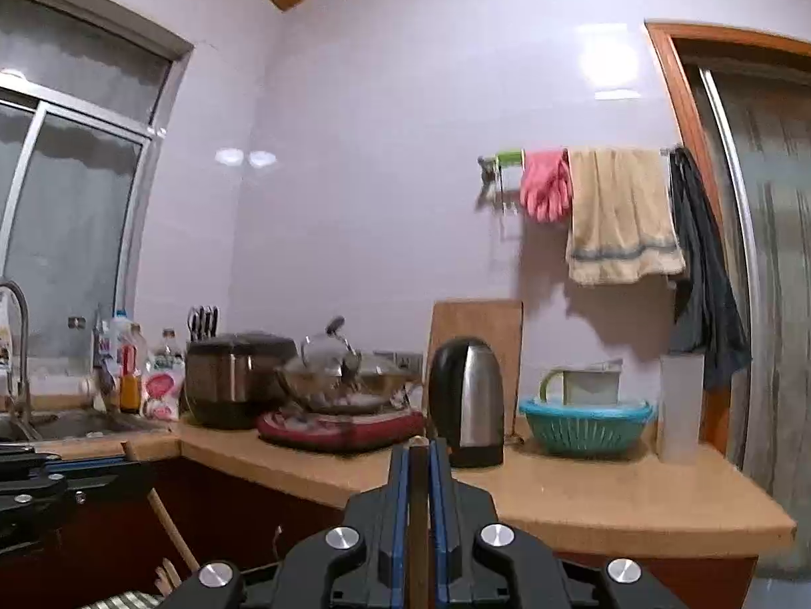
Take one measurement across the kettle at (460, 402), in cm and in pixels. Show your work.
True span: about 13.8 cm
Opposite edges: (428, 404), (503, 400)
Span in pixels = sqrt((503 - 428)^2 + (404 - 400)^2) = 75 px
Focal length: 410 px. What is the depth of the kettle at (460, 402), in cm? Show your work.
Distance = focal length * true span / span in pixels = 410 * 13.8 / 75 = 75.4 cm
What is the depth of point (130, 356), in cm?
102.4
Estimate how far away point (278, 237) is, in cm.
146.2
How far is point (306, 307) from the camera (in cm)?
138.1
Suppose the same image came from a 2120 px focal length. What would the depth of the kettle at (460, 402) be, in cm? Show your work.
Distance = focal length * true span / span in pixels = 2120 * 13.8 / 75 = 390.1 cm
